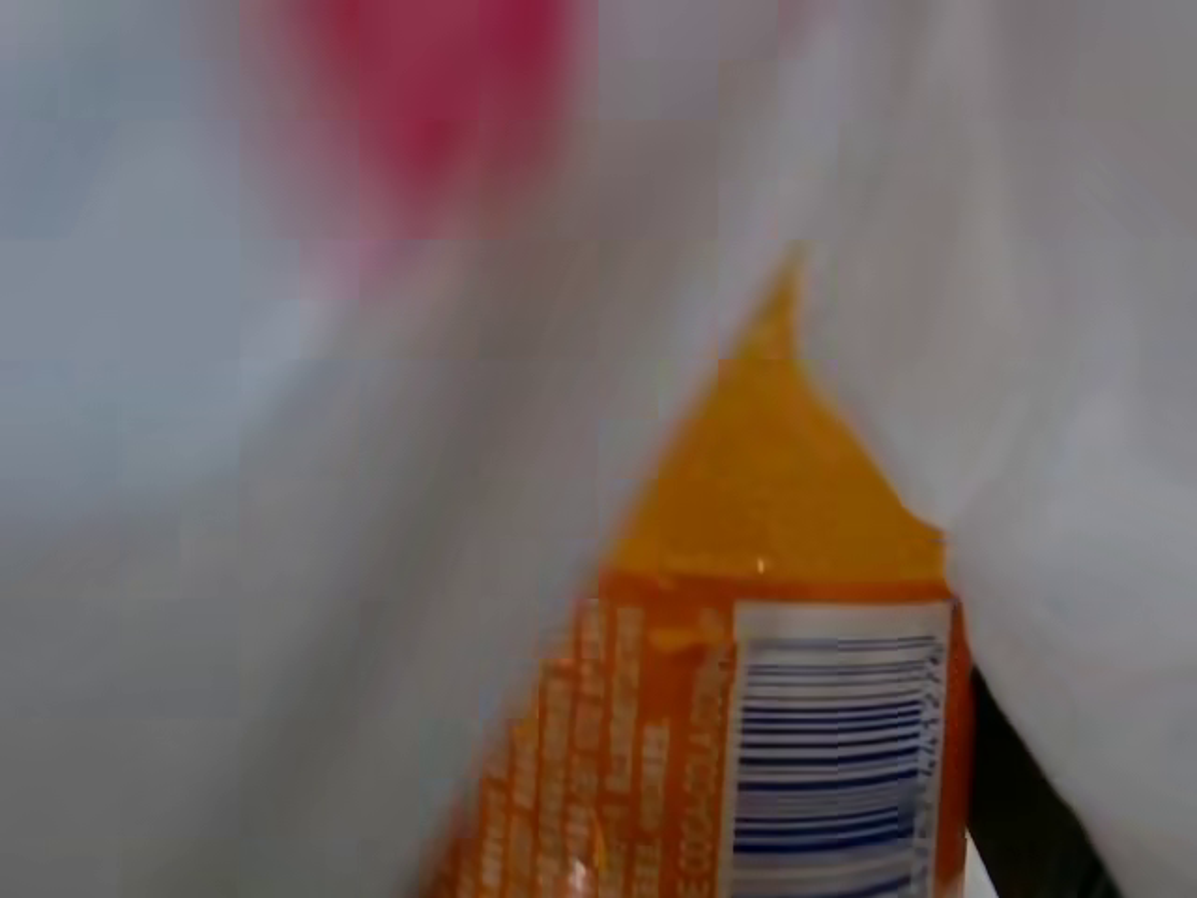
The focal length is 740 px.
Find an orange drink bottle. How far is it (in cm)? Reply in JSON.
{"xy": [786, 564], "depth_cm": 6.8}
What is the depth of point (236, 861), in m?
0.073
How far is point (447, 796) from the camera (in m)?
0.071
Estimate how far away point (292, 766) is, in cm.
7.5
